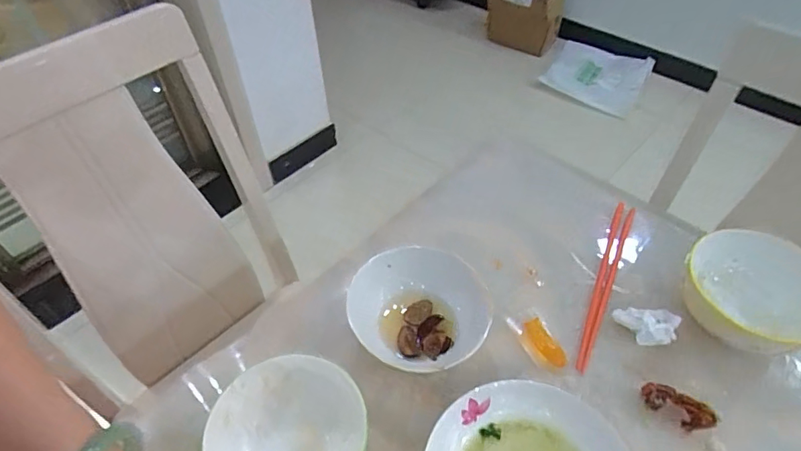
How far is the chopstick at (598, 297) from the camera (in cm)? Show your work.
Edges: (621, 201), (578, 371)
True size ≈ 19.1 cm
Apparent size = √((621 - 578)² + (371 - 201)²) = 175 px
Focal length ≈ 500 px
Distance = focal length × true size / apparent size = 500 × 19.1 / 175 = 54.6 cm
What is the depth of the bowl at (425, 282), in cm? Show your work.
Edges: (346, 308), (492, 308)
True size ≈ 14.6 cm
Apparent size = 492 - 346 = 146 px
Distance = focal length × true size / apparent size = 500 × 14.6 / 146 = 50.0 cm
